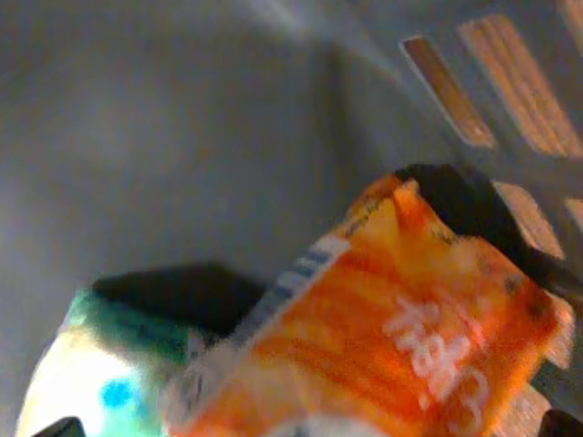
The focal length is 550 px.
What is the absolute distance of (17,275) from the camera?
134mm

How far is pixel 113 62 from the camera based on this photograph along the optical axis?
0.408ft

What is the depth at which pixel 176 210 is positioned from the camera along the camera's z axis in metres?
0.134

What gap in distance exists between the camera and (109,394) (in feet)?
0.421

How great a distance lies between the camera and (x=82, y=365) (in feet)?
0.426

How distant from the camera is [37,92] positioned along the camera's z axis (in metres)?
0.124

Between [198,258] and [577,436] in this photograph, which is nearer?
[577,436]

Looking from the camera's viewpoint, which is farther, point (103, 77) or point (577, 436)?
point (103, 77)

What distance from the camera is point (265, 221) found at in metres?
0.138

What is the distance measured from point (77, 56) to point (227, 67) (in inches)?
1.27

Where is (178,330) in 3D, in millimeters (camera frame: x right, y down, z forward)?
(-29, 29, 139)

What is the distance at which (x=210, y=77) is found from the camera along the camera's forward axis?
0.416ft

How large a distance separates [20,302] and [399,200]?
0.097 metres

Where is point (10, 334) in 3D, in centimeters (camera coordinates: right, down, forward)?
(-7.0, 2.9, 13.8)

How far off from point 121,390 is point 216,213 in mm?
48

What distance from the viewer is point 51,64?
4.85 inches

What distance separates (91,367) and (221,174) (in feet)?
0.182

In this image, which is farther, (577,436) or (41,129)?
(41,129)

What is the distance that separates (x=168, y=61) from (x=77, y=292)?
0.199 feet

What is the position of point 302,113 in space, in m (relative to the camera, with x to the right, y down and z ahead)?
(0.003, -0.025, 0.131)

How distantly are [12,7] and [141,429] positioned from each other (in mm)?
97
